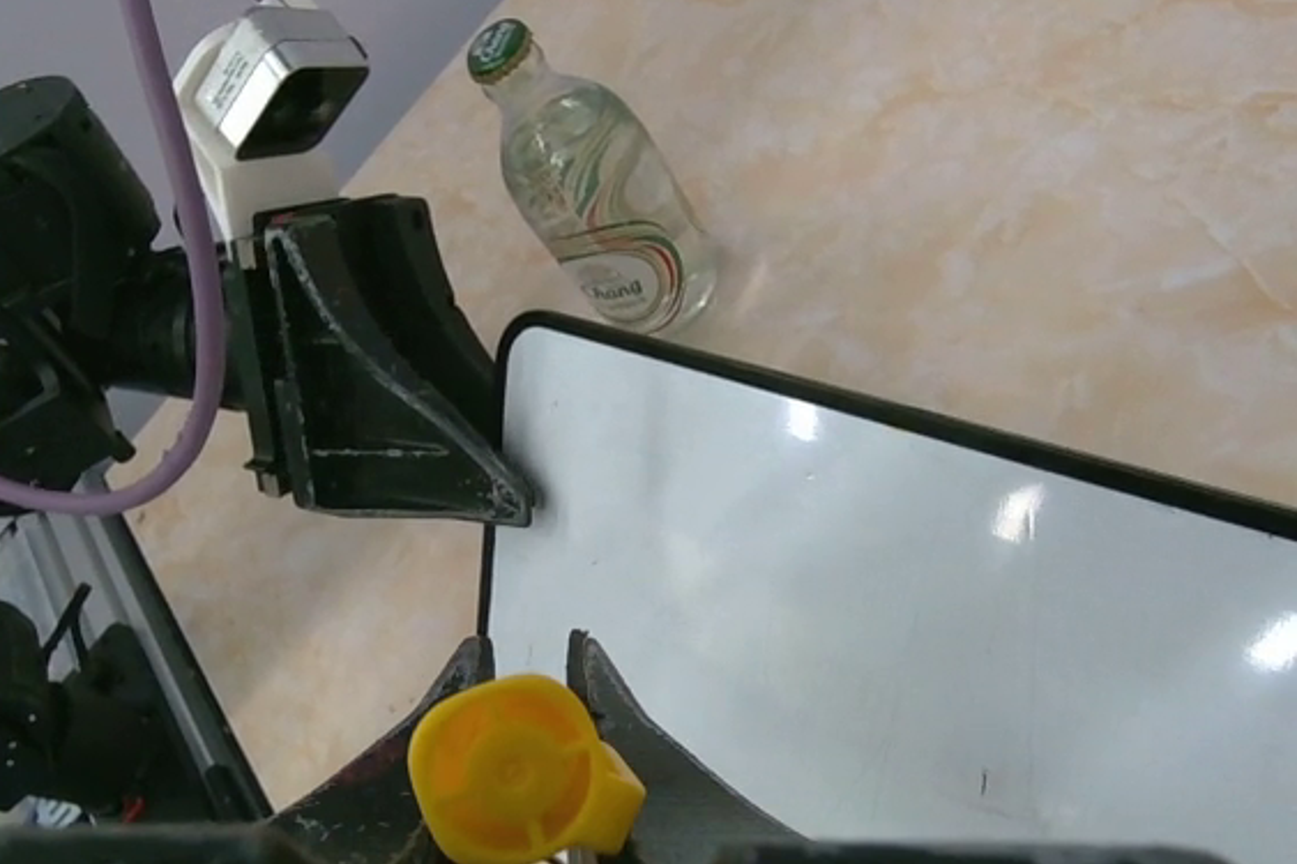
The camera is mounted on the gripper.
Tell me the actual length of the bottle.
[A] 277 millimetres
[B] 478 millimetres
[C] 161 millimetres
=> C
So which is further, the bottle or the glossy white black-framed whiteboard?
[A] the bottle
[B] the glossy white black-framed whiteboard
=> A
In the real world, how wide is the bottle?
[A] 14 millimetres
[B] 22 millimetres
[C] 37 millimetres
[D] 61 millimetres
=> D
